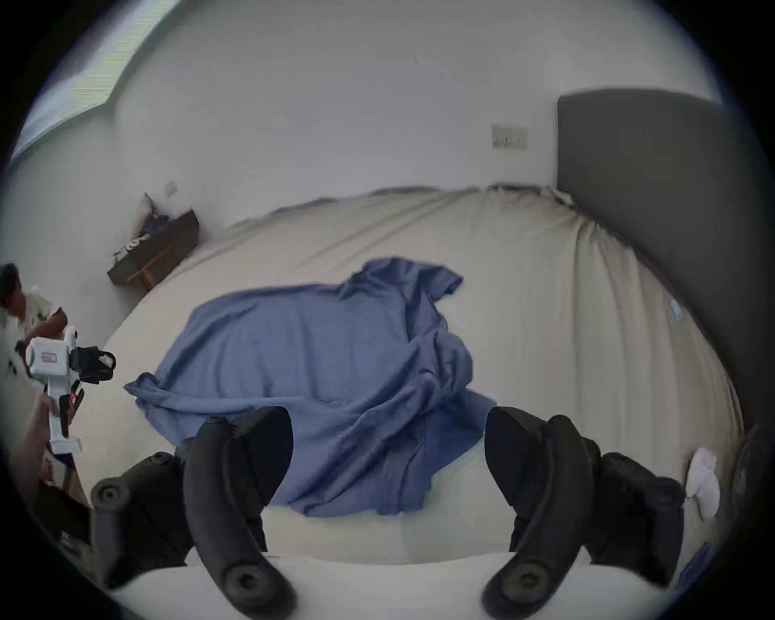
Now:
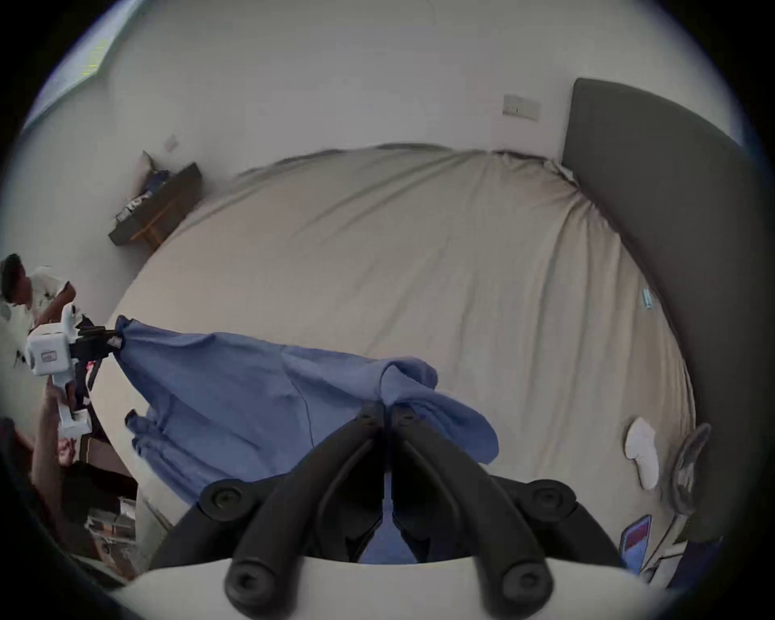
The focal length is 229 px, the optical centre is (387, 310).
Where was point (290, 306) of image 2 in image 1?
[261, 360]
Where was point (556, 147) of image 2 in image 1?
[549, 174]
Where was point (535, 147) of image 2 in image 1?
[527, 177]
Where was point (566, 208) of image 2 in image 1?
[573, 231]
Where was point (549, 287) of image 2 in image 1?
[577, 315]
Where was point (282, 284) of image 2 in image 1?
[256, 334]
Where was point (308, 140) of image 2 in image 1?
[302, 189]
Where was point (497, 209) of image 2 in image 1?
[502, 239]
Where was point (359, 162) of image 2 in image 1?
[352, 207]
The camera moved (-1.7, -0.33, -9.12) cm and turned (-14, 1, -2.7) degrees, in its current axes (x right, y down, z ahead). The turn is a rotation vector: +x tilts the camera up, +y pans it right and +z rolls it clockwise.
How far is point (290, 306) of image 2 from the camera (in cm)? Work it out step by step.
In image 1: (261, 360)
Lens distortion: too large to triangulate
Estimated depth: about 41.3 cm
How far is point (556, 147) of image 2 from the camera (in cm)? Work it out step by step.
In image 1: (549, 174)
Lens distortion: too large to triangulate
Estimated depth: about 73.9 cm
